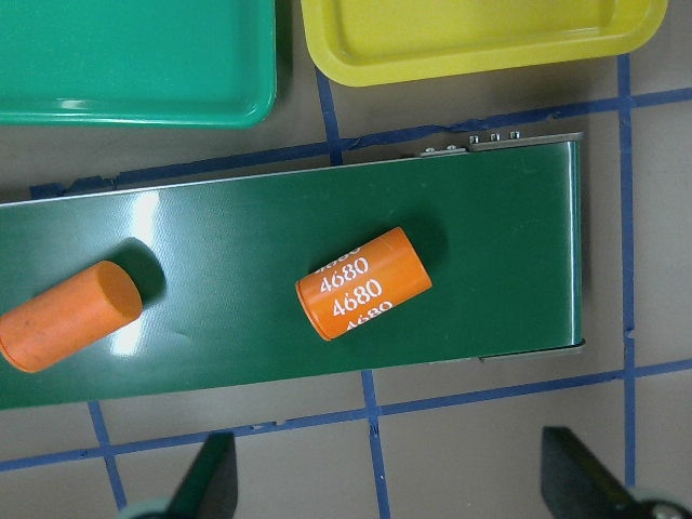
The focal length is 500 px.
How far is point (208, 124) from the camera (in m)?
0.373
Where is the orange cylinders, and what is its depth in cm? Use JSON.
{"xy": [363, 284], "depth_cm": 32.9}
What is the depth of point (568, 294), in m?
0.362
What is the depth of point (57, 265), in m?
0.353
